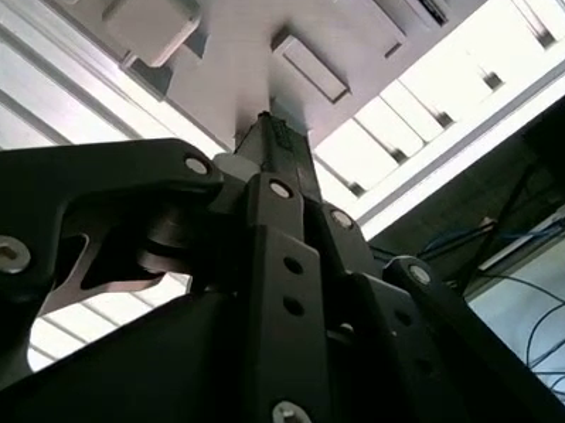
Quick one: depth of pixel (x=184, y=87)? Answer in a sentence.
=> The range from the camera to pixel (x=184, y=87) is 14.3 inches.
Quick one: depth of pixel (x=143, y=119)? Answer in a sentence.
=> The range from the camera to pixel (x=143, y=119) is 15.1 inches.
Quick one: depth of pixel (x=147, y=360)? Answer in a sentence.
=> The range from the camera to pixel (x=147, y=360) is 2.9 inches.
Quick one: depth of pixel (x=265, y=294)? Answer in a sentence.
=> The range from the camera to pixel (x=265, y=294) is 3.4 inches.
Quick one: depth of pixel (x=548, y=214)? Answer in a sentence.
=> The range from the camera to pixel (x=548, y=214) is 49.0 inches.
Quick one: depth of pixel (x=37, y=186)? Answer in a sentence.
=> The range from the camera to pixel (x=37, y=186) is 3.5 inches.
